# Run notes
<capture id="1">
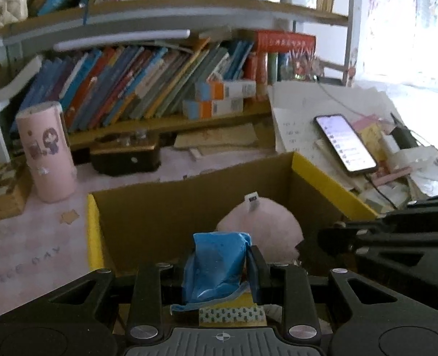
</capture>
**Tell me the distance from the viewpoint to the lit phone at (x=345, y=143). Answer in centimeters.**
48.9 centimetres

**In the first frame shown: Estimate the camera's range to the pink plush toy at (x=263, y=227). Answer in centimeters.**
23.7 centimetres

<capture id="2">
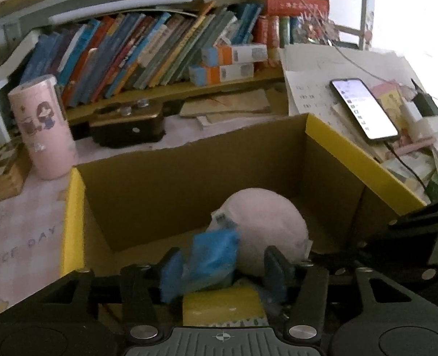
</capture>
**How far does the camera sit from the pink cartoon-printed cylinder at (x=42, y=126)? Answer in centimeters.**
35.2 centimetres

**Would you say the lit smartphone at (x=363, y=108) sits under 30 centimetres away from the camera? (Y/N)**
N

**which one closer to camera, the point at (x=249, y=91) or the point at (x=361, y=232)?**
The point at (x=361, y=232)

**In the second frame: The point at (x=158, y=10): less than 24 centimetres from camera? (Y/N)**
N

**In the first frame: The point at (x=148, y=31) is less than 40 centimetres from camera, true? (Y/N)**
N

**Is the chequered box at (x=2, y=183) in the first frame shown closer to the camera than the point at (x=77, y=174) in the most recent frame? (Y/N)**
N

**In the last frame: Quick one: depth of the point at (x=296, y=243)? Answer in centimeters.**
19.1 centimetres

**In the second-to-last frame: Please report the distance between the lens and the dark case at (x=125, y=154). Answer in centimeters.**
47.8 centimetres

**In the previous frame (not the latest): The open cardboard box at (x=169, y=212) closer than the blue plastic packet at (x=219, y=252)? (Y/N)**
N

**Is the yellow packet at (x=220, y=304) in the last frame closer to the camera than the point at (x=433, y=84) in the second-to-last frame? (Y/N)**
Y

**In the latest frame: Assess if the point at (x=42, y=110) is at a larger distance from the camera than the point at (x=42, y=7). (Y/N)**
N

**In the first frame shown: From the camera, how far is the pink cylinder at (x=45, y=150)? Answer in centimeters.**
37.7 centimetres

